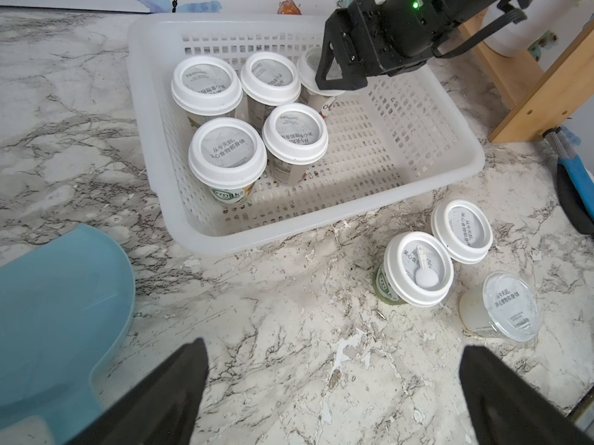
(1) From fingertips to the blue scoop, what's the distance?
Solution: 29.0 centimetres
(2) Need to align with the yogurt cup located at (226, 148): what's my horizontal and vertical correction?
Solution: Left: 9.9 centimetres, up: 0.8 centimetres
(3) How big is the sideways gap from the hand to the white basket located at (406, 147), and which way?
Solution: Right: 10.6 centimetres
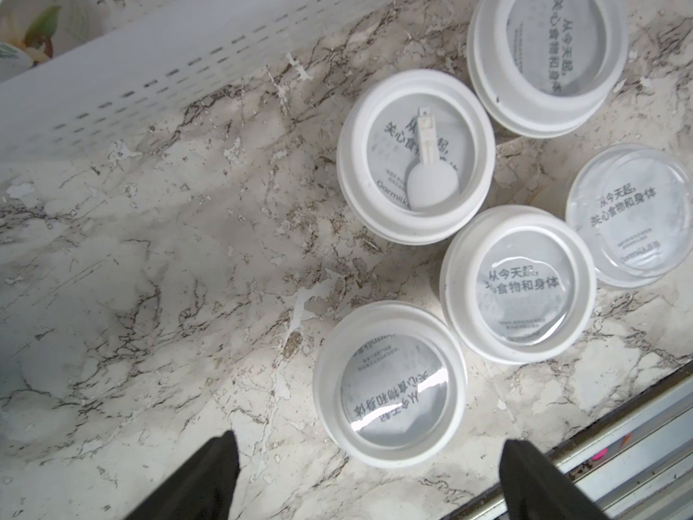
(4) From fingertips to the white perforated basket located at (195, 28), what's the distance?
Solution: 13.4 centimetres
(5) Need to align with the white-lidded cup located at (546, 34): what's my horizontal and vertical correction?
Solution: Right: 8.1 centimetres, up: 11.0 centimetres
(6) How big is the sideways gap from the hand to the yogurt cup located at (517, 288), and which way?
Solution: Right: 6.8 centimetres
